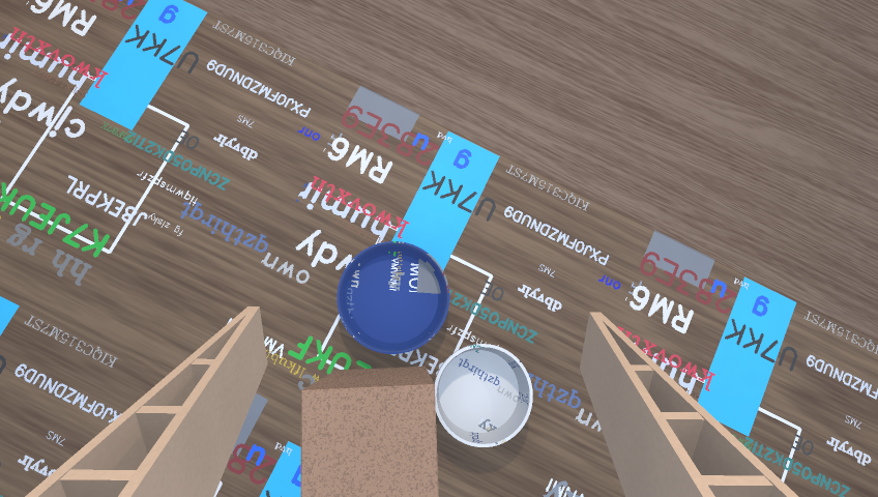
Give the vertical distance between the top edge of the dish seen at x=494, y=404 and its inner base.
2.7 centimeters

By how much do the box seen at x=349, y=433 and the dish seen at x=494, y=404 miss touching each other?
0.5 centimeters

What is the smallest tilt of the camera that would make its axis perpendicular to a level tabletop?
10 degrees

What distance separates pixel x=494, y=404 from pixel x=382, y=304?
13.0 centimeters

